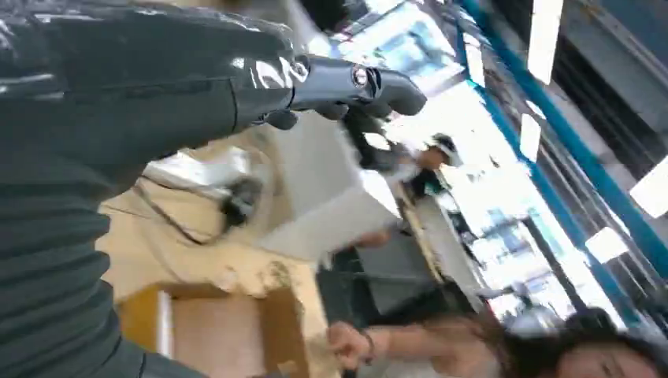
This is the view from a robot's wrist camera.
> Estimate the real-world distance between the point at 366,227 and the point at 283,362. Give it in meters. Roughly is fine. Just the number.
0.39
> Is the separation between the point at 283,362 and the camera under 0.2 m? Reply YES or NO.
NO
> Depth reading at the point at 366,227 in meters? Roughly is fine. Just the number.
0.77
